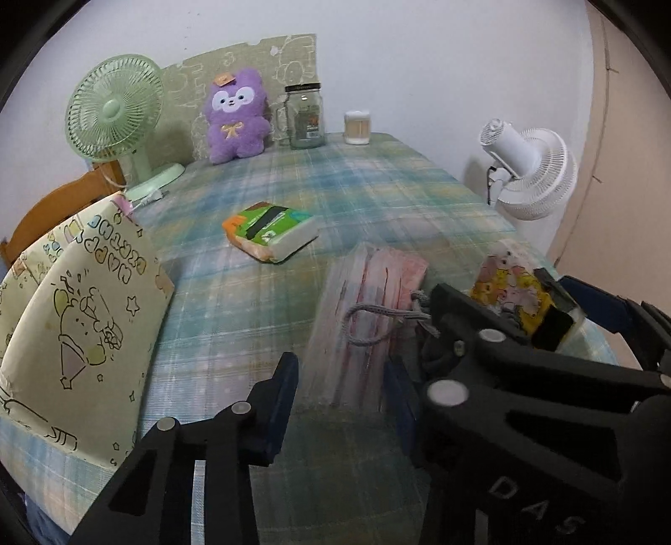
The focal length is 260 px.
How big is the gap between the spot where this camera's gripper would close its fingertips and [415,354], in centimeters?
4.3

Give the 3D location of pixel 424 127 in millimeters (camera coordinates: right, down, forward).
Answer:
(229, -441, 556)

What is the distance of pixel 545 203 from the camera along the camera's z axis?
1.424 feet

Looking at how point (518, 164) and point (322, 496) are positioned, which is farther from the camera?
point (518, 164)

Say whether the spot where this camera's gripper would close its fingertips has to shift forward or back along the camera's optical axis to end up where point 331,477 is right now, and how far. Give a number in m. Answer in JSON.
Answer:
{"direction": "back", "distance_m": 0.033}

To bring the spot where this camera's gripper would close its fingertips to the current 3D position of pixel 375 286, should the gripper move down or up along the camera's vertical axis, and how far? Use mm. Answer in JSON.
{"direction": "up", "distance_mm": 40}

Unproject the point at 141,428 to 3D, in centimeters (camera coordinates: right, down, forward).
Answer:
(-12.0, 8.2, 10.6)

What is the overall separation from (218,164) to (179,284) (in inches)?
15.20

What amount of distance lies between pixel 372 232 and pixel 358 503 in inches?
8.10

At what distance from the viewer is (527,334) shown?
118mm

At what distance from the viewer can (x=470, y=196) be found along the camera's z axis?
11.26 inches

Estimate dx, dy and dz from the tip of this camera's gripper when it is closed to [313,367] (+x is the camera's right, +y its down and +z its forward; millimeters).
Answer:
(-13, 6, 9)

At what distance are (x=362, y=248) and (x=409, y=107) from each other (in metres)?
0.56

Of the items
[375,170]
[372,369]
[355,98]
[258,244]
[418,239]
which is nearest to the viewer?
[372,369]

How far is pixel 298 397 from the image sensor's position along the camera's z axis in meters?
0.13

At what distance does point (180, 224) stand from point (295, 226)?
0.604ft

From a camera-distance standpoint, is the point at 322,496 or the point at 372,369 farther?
the point at 372,369

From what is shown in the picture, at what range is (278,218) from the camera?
0.664 feet

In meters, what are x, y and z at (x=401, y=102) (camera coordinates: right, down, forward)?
(0.158, -0.478, 0.501)

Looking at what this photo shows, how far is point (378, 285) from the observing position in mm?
169

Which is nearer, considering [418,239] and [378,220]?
[418,239]

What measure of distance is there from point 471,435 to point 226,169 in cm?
51.4

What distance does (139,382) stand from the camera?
11.9 cm

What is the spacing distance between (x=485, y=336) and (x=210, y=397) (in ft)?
0.46

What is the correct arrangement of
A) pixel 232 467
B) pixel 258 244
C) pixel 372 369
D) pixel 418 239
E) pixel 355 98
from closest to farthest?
pixel 232 467 < pixel 372 369 < pixel 258 244 < pixel 418 239 < pixel 355 98

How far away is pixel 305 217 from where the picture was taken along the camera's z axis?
20.5cm

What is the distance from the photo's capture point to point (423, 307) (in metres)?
0.14
